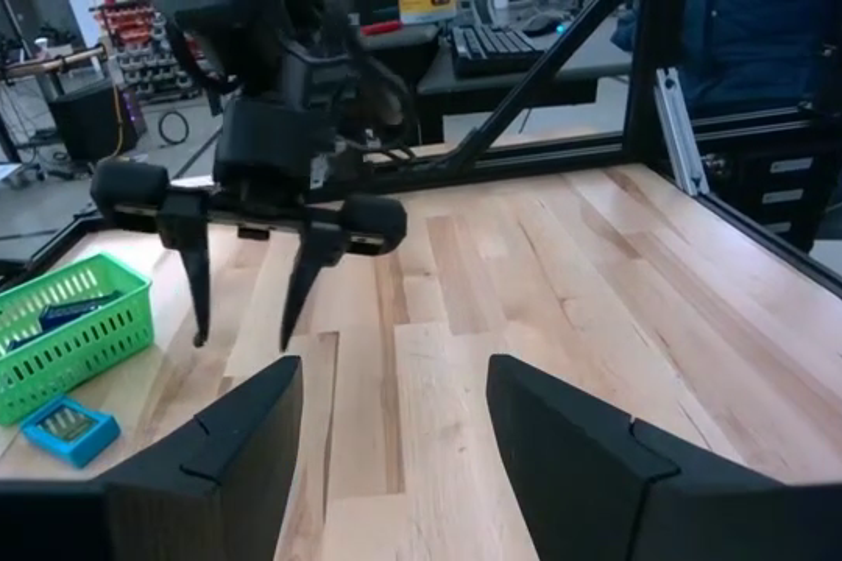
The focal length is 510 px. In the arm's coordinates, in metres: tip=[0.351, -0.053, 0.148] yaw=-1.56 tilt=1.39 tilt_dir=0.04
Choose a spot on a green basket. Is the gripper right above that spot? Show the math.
Green basket: at (7, 382)
Going straight down, the gripper lands: below the image
Error right in the image ≈ -0.272 m
Error up in the image ≈ 0.181 m
Image right, in the arm's axes = (cos(yaw), sin(yaw)) = (cos(-1.56), sin(-1.56)) = (0.011, -1.000)
Image up, in the arm's axes = (-sin(yaw), cos(yaw)) = (1.000, 0.011)
Move = error right × image right + error up × image up = -0.272 × (0.011, -1.000) + 0.181 × (1.000, 0.011) = (0.178, 0.274) m
Goal = tip + move = (0.351, -0.053) + (0.178, 0.274) = (0.529, 0.221) m
Distance to move = √(0.178² + 0.274²) = 0.327 m
Lined up (within 0.02 m)? 0.327 ≥ 0.02, so no
